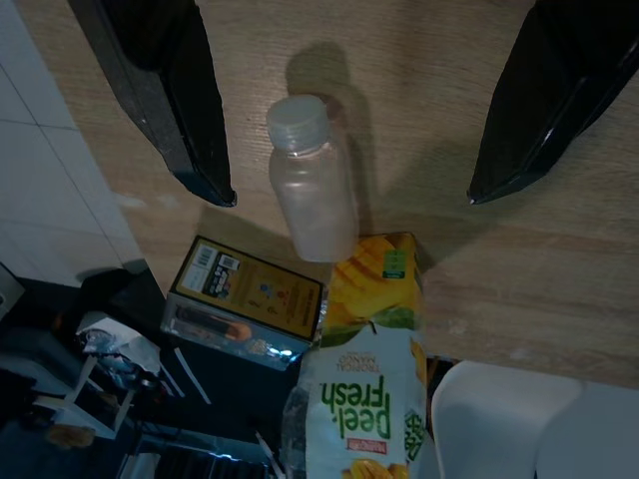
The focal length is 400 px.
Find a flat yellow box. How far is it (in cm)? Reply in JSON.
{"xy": [248, 299], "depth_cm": 39.2}
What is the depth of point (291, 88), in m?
0.262
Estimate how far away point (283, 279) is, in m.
0.420
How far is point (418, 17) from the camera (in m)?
0.217
